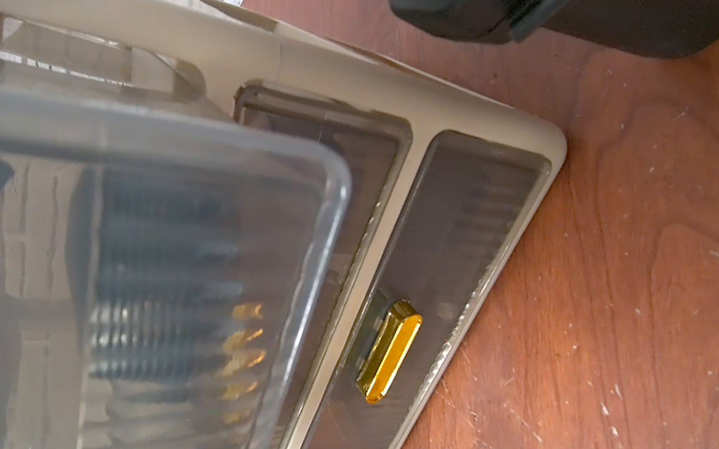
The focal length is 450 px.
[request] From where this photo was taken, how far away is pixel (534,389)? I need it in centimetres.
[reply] The depth is 21.1 cm.
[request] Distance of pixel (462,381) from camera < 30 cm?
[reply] Yes.
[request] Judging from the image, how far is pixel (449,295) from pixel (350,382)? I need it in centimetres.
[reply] Looks like 5.9 cm.
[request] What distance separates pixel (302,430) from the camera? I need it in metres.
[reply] About 0.210 m.
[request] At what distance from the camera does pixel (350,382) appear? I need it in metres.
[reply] Depth: 0.209 m.
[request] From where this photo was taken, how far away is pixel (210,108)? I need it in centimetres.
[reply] That's 11.9 cm.
